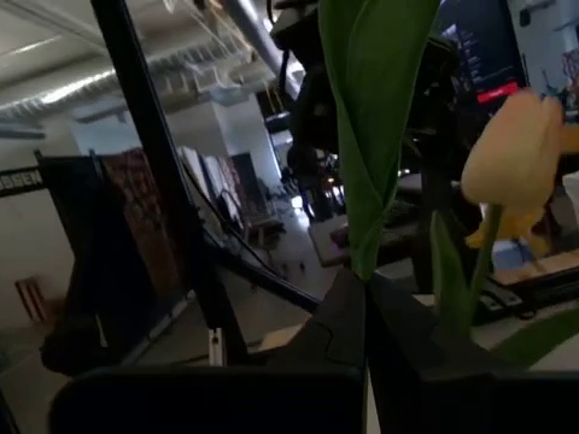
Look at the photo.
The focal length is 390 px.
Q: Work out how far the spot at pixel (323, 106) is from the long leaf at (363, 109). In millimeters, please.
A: about 214 mm
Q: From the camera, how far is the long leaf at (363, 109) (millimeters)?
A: about 99 mm
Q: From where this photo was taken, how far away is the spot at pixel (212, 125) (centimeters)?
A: about 495.8 cm
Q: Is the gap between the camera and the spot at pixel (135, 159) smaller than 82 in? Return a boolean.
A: false
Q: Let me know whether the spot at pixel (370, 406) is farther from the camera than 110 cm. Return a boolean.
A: false
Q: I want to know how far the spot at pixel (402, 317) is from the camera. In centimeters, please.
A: about 7.3 cm
